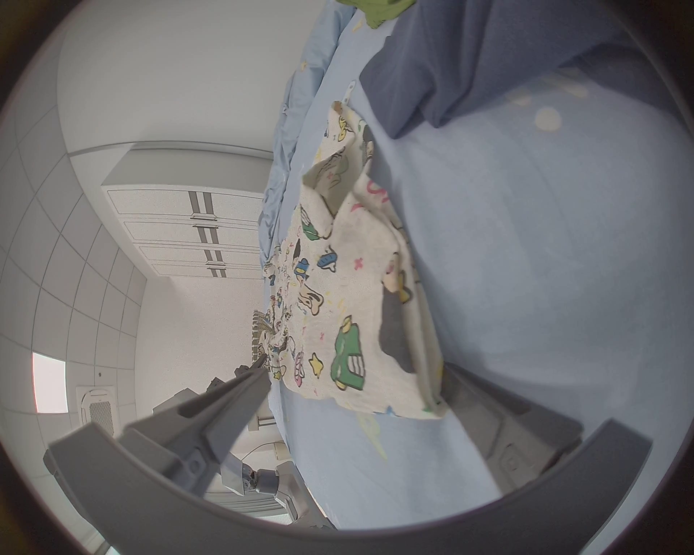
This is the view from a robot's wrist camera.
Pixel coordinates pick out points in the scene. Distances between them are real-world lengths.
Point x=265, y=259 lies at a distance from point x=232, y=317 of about 216.3 centimeters.
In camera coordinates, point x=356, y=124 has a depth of 15.3 centimeters.
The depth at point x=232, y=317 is 271.5 centimeters.
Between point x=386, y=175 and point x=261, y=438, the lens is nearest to point x=386, y=175.
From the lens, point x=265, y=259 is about 116.8 centimeters away.
